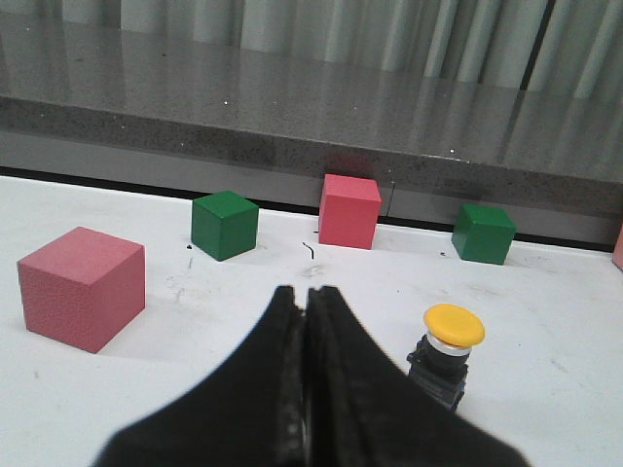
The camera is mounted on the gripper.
* **the pink cube located at (x=83, y=281) width, estimated:** 9.4 cm
* **depth of the pink cube located at (x=83, y=281):** 31.7 cm
